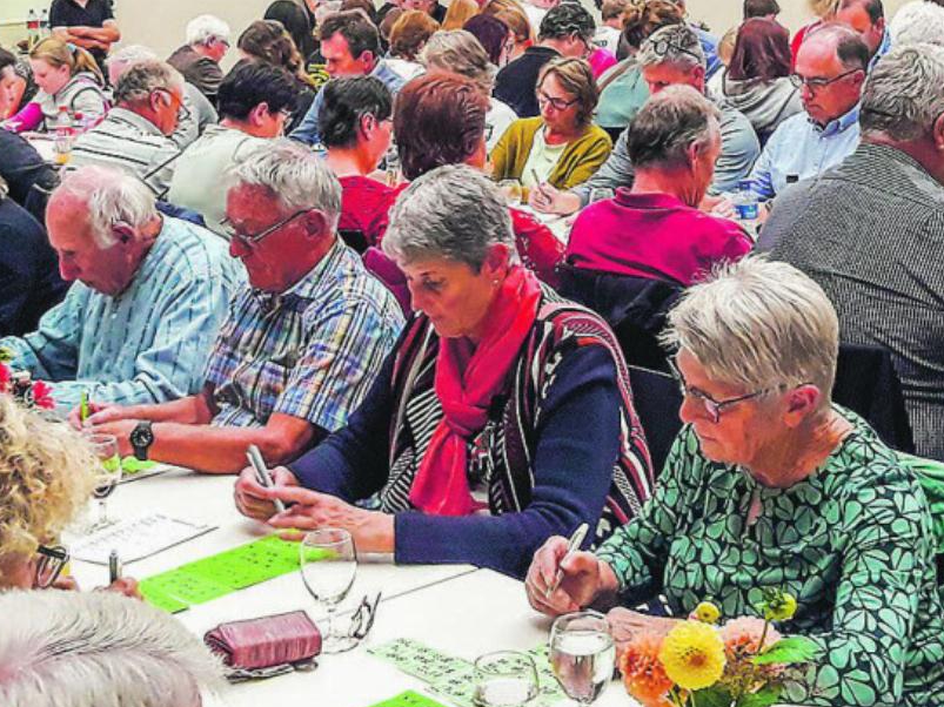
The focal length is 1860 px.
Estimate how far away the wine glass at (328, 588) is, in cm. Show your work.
Edges: (315, 530), (344, 644)
Physical size: about 17.8 cm
Size in pixels = sqrt((344 - 315)^2 + (644 - 530)^2) = 118 px
Distance from the camera = focal length * physical size / size in pixels = 1860 * 17.8 / 118 = 280.6 cm
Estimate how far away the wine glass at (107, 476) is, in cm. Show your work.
Edges: (89, 434), (86, 530)
Physical size: about 19.4 cm
Size in pixels = sqrt((89 - 86)^2 + (530 - 434)^2) = 96 px
Distance from the camera = focal length * physical size / size in pixels = 1860 * 19.4 / 96 = 375.9 cm
